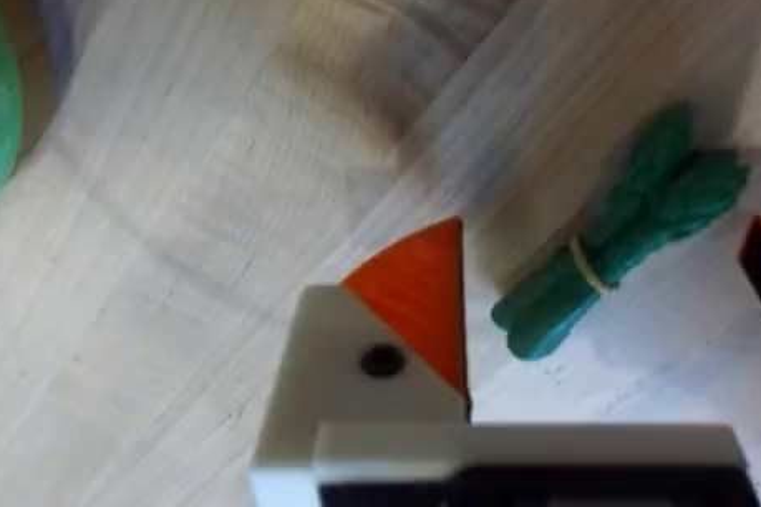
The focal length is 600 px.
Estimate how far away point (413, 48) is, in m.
0.18
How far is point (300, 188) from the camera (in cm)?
20.7
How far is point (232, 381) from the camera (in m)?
0.26
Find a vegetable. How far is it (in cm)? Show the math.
Pixel: (620, 234)
Opposite edges: (508, 346), (705, 149)
Size in pixels = √((705 − 508)² + (346 − 149)²) = 279 px
True size ≈ 9.0 cm
Depth = focal length × true size ÷ size in pixels = 600 × 9.0 ÷ 279 = 19.4 cm
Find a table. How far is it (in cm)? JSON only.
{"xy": [236, 242], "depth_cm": 22.0}
